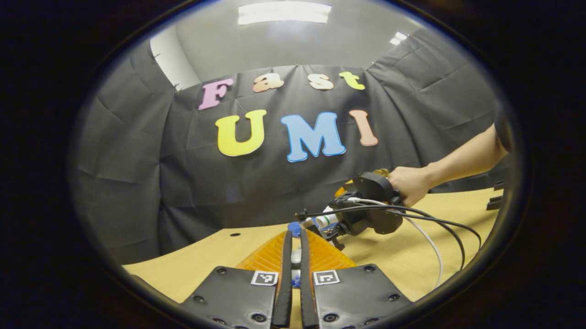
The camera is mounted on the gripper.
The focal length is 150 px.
**Depth estimate for the spot at (310, 82), please. Roughly is fine. Tell me briefly.**
Somewhere near 100 cm.

**Can you tell how far the spot at (333, 133) is from the camera? Roughly is fine. Answer in a sentence.**
The spot at (333, 133) sits about 90 cm away.

**Is the spot at (271, 217) more distant from the camera than 60 cm?**
yes

**What's the depth of the spot at (346, 85) in this frame? Roughly is fine. Tell me briefly.**
Depth: 101 cm.

**In this photo, does the spot at (362, 218) lie less than 53 cm from the point the shot was taken from?**
yes

**checking depth order, the spot at (405, 230) or the spot at (290, 62) nearer the camera? Tell me briefly.**
The spot at (405, 230), by the look of it.

